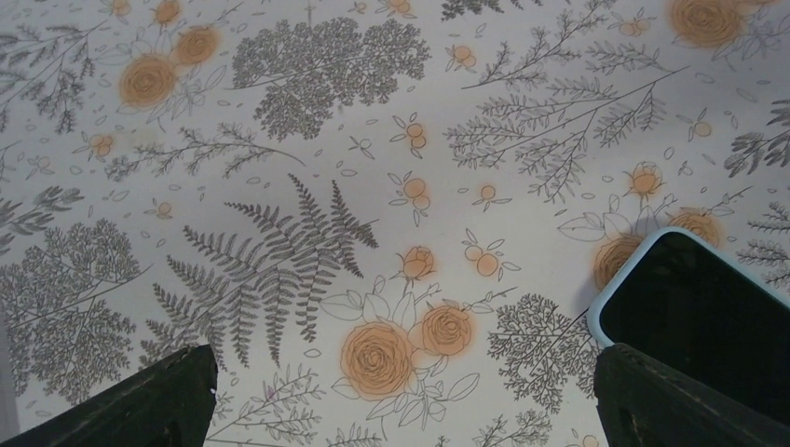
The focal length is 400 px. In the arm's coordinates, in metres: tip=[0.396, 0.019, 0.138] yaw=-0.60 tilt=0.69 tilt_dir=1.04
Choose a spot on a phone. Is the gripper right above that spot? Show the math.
Phone: at (681, 306)
Going straight down, the gripper lands at: (420, 344)
Gap right in the image ≈ 0.134 m
Gap up in the image ≈ 0.017 m
Image right, in the arm's axes = (cos(yaw), sin(yaw)) = (cos(-0.60), sin(-0.60)) = (0.825, -0.565)
Image up, in the arm's axes = (-sin(yaw), cos(yaw)) = (0.565, 0.825)
Move = gap right × image right + gap up × image up = 0.134 × (0.825, -0.565) + 0.017 × (0.565, 0.825) = (0.120, -0.062) m
New position = tip + move = (0.396, 0.019) + (0.120, -0.062) = (0.516, -0.043) m
Length of the move = √(0.120² + (-0.062)²) = 0.135 m
Lined up (within 0.02 m)? 0.135 ≥ 0.02, so no
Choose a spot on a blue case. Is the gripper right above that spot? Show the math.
Blue case: at (593, 314)
Going straight down, the gripper lands at: (420, 344)
Gap right in the image ≈ 0.090 m
Gap up in the image ≈ 0.013 m
Image right, in the arm's axes = (cos(yaw), sin(yaw)) = (cos(-0.60), sin(-0.60)) = (0.825, -0.565)
Image up, in the arm's axes = (-sin(yaw), cos(yaw)) = (0.565, 0.825)
Move = gap right × image right + gap up × image up = 0.090 × (0.825, -0.565) + 0.013 × (0.565, 0.825) = (0.082, -0.040) m
New position = tip + move = (0.396, 0.019) + (0.082, -0.040) = (0.478, -0.021) m
Length of the move = √(0.082² + (-0.040)²) = 0.091 m
Lined up (within 0.02 m)? 0.091 ≥ 0.02, so no
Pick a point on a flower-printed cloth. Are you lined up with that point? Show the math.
Flower-printed cloth: at (344, 188)
Going straight down, the gripper lands at: (420, 344)
Gap right in the image ≈ -0.044 m
Gap up in the image ≈ 0.090 m
Image right, in the arm's axes = (cos(yaw), sin(yaw)) = (cos(-0.60), sin(-0.60)) = (0.825, -0.565)
Image up, in the arm's axes = (-sin(yaw), cos(yaw)) = (0.565, 0.825)
Move = gap right × image right + gap up × image up = -0.044 × (0.825, -0.565) + 0.090 × (0.565, 0.825) = (0.015, 0.099) m
New position = tip + move = (0.396, 0.019) + (0.015, 0.099) = (0.411, 0.118) m
Length of the move = √(0.015² + 0.099²) = 0.100 m
Lined up (within 0.02 m)? 0.100 ≥ 0.02, so no
